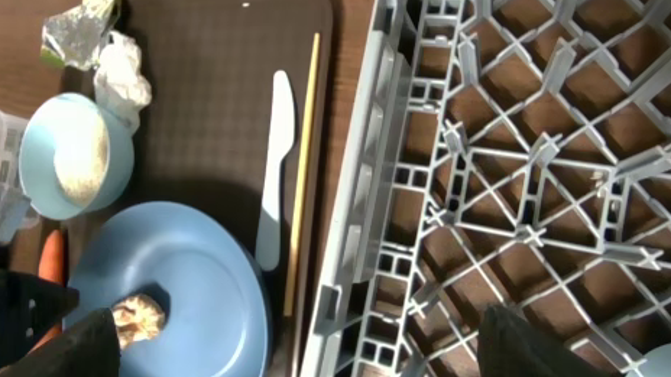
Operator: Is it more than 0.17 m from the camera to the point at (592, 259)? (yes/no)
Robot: yes
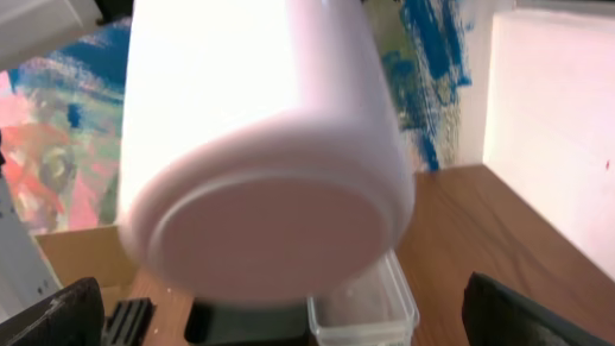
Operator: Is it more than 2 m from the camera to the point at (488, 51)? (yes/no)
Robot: no
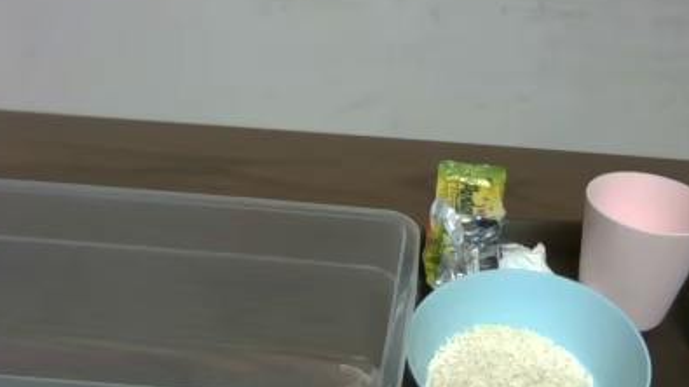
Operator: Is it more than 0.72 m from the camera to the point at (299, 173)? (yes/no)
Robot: no
